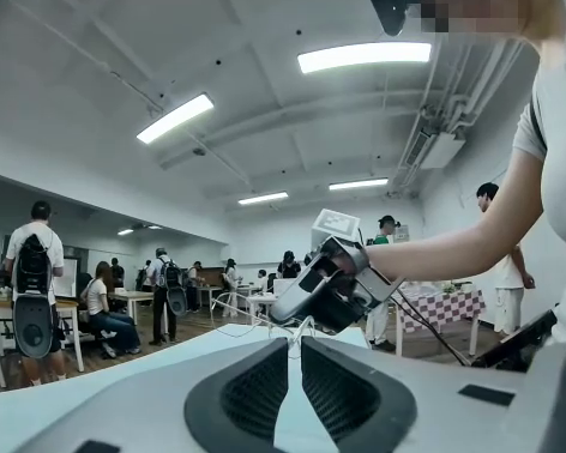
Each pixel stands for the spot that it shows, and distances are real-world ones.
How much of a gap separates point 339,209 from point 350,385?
5531 mm

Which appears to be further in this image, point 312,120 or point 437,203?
point 437,203

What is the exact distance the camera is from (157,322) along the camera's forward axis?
2370 mm

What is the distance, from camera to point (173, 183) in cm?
404.2

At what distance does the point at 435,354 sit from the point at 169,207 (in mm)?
5542

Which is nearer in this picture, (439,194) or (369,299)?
(369,299)

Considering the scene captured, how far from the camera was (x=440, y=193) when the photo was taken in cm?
341.7

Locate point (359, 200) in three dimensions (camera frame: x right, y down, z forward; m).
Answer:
(2.265, -0.810, 5.190)

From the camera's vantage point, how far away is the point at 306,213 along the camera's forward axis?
18.234 ft

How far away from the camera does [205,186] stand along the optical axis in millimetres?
4830

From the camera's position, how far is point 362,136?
317.9cm

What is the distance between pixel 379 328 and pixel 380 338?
15.1 centimetres

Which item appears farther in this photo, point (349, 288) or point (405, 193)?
point (405, 193)

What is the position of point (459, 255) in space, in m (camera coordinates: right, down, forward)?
(0.286, 0.038, 0.217)

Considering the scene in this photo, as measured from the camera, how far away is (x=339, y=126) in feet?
10.00

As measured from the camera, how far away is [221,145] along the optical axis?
3.35 m

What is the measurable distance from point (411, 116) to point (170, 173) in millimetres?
5106
